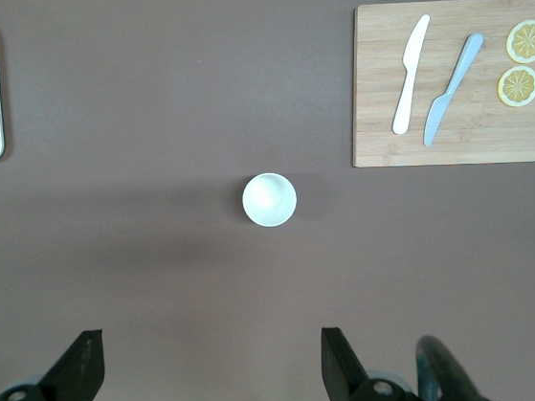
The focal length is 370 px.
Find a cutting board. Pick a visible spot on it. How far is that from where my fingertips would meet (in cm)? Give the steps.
Where the fingertips would meet: at (212, 334), depth: about 16.4 cm
Cutting board: at (481, 130), depth: about 57.0 cm
Forward = object depth - fingertip depth = 57.0 - 16.4 = 40.6 cm
Right of the fingertips: about 39.2 cm
Down from the fingertips: about -16.7 cm
Straight-line distance = sqrt(forward^2 + right^2 + down^2) = sqrt(40.6^2 + 39.2^2 + (-16.7)^2) = 58.9 cm
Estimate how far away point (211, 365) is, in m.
0.664
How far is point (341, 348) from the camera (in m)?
0.128
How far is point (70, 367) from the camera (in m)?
0.121
